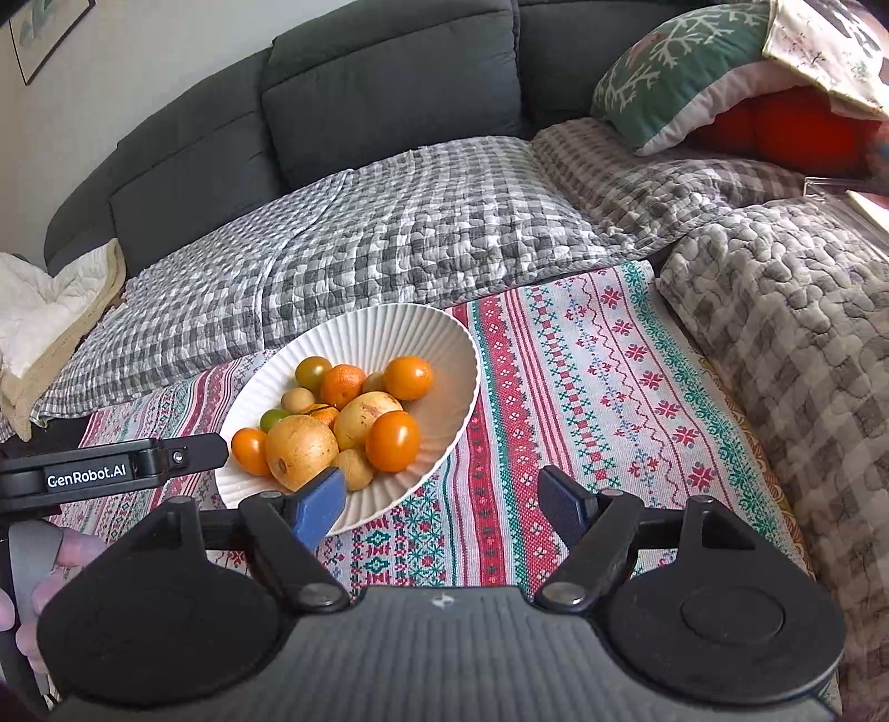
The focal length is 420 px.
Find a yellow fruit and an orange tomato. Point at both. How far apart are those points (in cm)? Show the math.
Yellow fruit: at (359, 415), depth ≈ 25.3 cm
Orange tomato: at (393, 440), depth ≈ 22.9 cm
Offset across the image ≈ 2.7 cm
Depth offset = 25.3 − 22.9 = 2.4 cm
Straight-line distance = √(offset across the image² + depth offset²) = √(2.7² + 2.4²) = 3.6 cm
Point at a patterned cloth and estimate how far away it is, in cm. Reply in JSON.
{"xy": [779, 289], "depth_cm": 19.8}
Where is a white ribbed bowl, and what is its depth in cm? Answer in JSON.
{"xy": [365, 337], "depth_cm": 34.6}
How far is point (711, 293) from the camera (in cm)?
25.4
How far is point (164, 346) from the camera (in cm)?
45.4
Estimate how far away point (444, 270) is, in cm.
37.5
